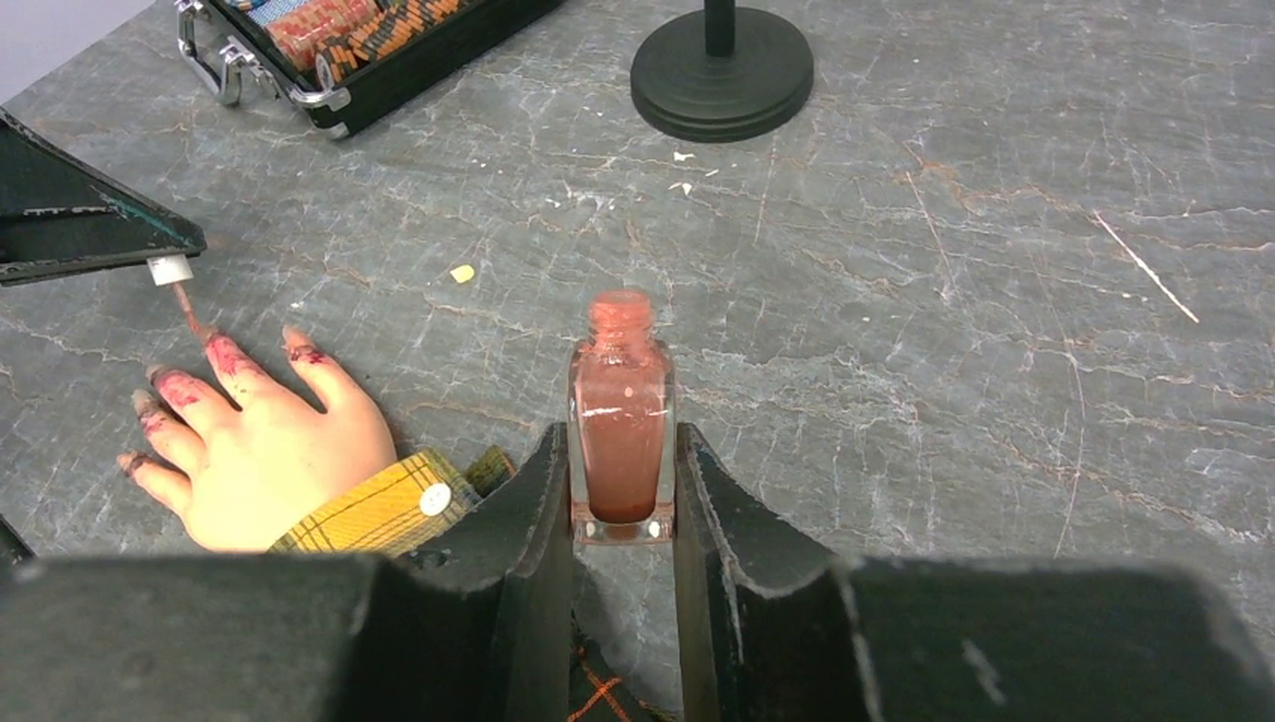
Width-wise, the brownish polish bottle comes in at 19 mm.
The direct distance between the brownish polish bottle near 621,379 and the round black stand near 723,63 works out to 319 mm.
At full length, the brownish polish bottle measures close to 48 mm.
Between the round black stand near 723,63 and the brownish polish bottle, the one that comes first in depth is the brownish polish bottle.
